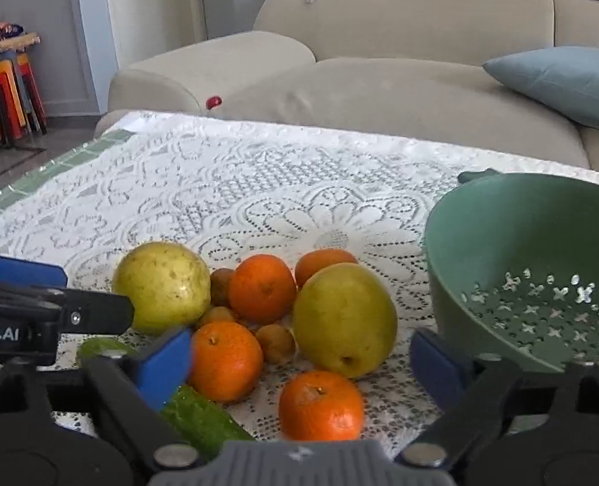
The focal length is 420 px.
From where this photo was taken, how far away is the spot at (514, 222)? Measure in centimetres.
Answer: 27.8 cm
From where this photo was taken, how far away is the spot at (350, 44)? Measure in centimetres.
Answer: 121.6 cm
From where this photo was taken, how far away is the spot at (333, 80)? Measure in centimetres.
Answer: 84.1 cm
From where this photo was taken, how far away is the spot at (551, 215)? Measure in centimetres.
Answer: 27.3 cm
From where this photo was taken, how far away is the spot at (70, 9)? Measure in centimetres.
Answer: 188.0 cm
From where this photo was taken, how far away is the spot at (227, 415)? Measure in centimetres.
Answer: 19.3 cm
